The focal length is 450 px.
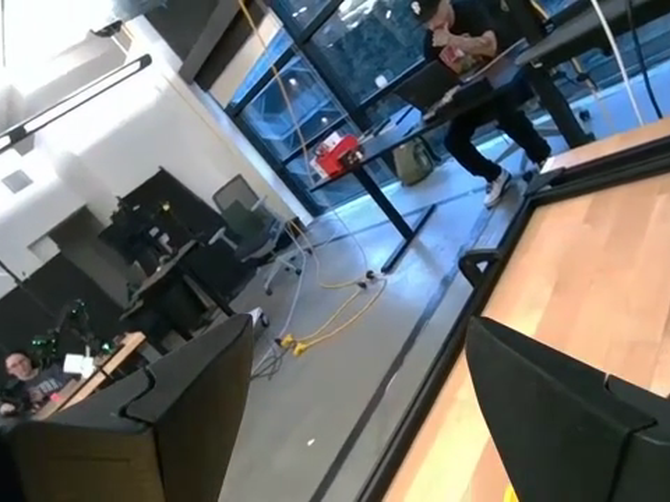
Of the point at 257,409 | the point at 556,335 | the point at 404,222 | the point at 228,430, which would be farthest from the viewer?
the point at 404,222

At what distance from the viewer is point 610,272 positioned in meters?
0.59

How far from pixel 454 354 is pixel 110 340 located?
3.10 metres

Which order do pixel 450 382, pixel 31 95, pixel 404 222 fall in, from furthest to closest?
pixel 31 95 → pixel 404 222 → pixel 450 382

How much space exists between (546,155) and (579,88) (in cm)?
46.8

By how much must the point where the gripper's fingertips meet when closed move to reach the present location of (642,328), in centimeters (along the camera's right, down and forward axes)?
(32.2, 6.3, 38.2)

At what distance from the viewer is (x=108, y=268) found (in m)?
4.01

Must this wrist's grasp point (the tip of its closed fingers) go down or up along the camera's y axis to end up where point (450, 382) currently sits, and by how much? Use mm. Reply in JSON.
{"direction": "down", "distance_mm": 158}

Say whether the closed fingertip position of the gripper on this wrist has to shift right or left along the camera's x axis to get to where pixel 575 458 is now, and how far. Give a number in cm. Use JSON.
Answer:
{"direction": "right", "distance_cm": 3.1}

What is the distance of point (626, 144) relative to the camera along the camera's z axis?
30.83 inches

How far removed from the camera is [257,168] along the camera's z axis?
16.431 ft

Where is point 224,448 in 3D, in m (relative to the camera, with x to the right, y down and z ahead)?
(-0.021, 0.037, 0.084)

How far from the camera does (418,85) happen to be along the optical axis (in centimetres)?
246.9

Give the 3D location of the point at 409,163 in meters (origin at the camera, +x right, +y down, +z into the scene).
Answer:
(0.680, -0.801, 4.199)

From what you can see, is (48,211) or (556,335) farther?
(48,211)

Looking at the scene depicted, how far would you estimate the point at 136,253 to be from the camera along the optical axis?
346.1 centimetres

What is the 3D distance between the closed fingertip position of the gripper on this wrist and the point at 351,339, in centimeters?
276.1

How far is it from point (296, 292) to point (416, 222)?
1295mm

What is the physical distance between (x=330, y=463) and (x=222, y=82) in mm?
4046

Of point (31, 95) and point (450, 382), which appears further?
point (31, 95)

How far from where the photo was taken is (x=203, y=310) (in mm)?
3781

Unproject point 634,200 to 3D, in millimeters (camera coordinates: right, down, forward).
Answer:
(434, -74, 670)

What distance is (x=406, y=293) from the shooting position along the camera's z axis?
2.81m

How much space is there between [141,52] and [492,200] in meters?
3.62

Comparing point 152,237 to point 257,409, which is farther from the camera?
point 152,237

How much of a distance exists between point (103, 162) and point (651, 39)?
442.4 cm

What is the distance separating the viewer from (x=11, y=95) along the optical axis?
11.882 feet
